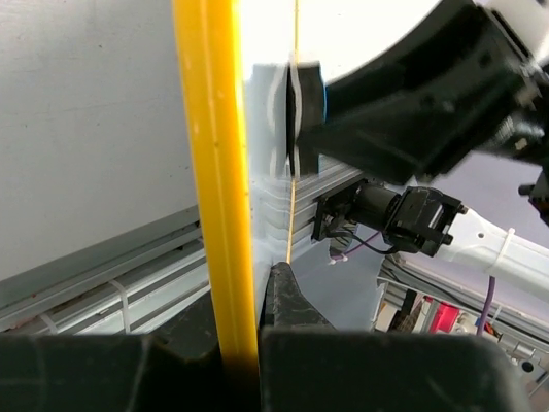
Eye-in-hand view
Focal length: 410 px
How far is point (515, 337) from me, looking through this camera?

About 77.9 cm

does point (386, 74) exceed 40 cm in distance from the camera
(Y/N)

N

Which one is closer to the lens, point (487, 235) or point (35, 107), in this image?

Point (35, 107)

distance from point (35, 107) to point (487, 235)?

About 48.7 cm

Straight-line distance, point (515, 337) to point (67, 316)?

About 81.7 cm

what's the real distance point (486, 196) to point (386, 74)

About 61.2 cm

